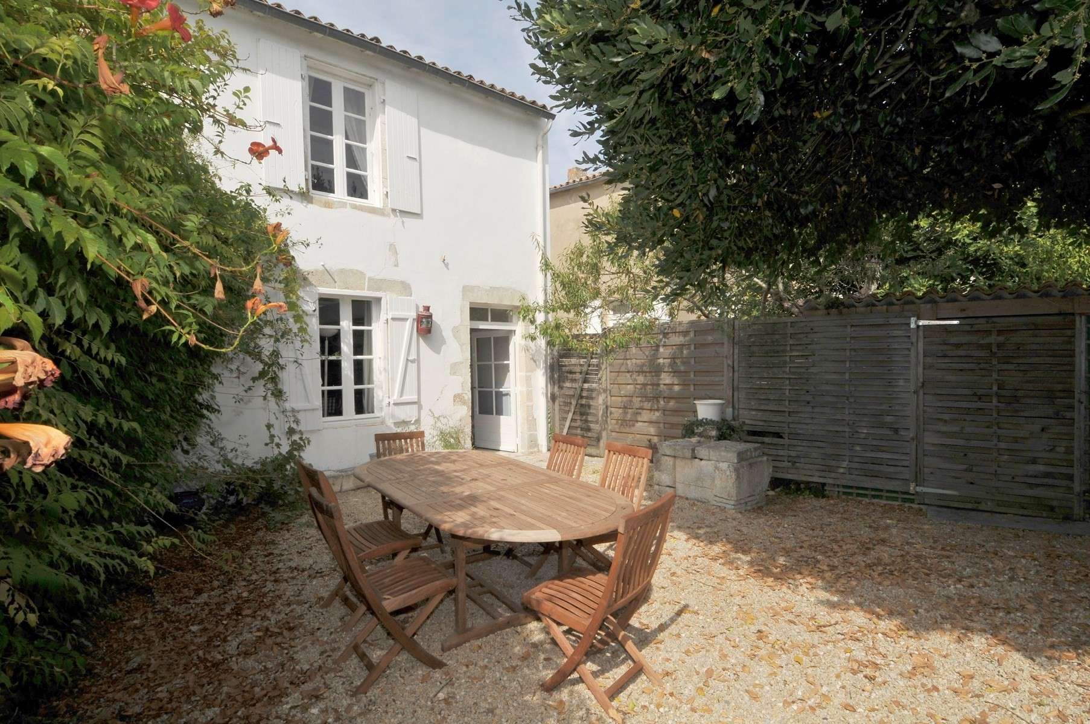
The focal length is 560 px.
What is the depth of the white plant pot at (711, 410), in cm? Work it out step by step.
Edges: (693, 403), (725, 403)
Actual span ≈ 38.0 cm
Apparent span = 725 − 693 = 32 px
Distance = focal length × actual span / apparent span = 560 × 38.0 / 32 = 665.0 cm
